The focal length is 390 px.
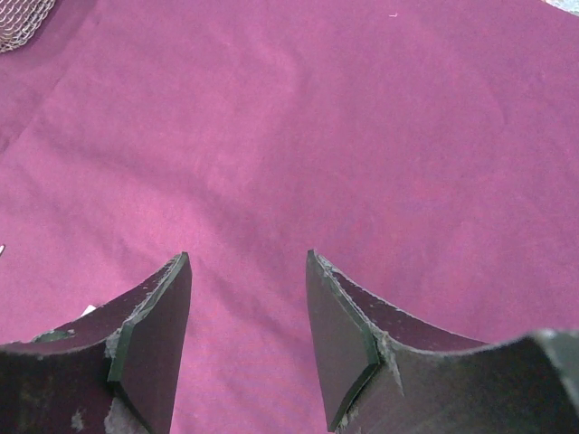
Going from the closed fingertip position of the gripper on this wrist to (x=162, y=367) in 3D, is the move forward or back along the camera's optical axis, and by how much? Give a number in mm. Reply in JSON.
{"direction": "back", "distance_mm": 51}

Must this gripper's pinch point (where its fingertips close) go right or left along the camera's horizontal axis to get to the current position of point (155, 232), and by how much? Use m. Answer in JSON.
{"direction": "left", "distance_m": 0.078}

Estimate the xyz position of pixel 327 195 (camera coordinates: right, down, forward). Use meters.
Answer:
(0.026, -0.015, 0.276)

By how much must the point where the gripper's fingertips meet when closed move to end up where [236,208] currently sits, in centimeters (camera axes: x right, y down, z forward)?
(-2.1, -2.3, 12.3)

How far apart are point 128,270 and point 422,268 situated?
0.648 feet

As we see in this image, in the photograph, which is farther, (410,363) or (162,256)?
(162,256)

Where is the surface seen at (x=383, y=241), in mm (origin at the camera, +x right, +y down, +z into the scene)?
(62, 17, 270)

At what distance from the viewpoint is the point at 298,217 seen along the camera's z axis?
10.70 inches

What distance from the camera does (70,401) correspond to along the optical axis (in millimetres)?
52

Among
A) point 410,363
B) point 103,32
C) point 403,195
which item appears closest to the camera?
point 410,363

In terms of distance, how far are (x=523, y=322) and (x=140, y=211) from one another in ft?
0.865

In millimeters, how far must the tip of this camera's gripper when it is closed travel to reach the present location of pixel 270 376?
132

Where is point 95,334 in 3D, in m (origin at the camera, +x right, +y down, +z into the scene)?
(-0.037, 0.022, 0.071)

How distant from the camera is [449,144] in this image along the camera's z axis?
0.942 feet

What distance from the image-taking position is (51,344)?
61 mm

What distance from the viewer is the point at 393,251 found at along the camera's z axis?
10.59 inches

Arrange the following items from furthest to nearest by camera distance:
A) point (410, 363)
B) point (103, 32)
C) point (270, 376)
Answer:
point (103, 32)
point (270, 376)
point (410, 363)

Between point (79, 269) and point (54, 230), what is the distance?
0.116 ft

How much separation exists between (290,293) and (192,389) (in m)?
0.088

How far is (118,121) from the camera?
28.3 centimetres

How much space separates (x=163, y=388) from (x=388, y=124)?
24.3 cm

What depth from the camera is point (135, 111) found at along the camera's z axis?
28.5 cm

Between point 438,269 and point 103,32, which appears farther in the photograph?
point 103,32

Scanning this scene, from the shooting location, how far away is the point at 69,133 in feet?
0.918

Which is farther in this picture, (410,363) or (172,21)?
(172,21)

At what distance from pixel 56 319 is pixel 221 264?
0.119m

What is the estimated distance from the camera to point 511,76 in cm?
30.0
